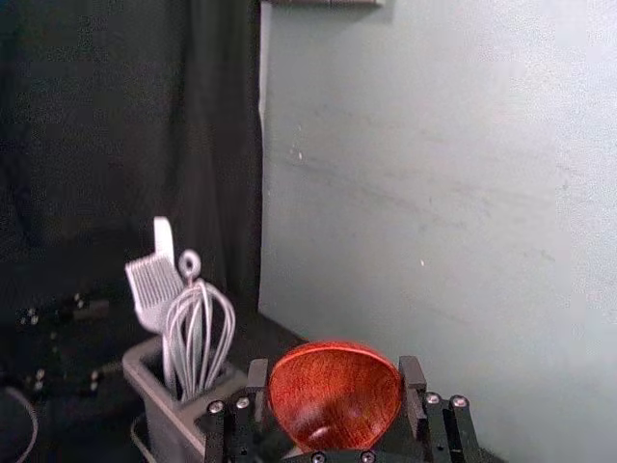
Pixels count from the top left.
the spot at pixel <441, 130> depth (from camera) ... 64.6 centimetres
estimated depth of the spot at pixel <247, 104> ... 83.0 centimetres
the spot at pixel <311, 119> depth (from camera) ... 79.8 centimetres
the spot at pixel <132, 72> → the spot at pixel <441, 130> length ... 57.0 centimetres
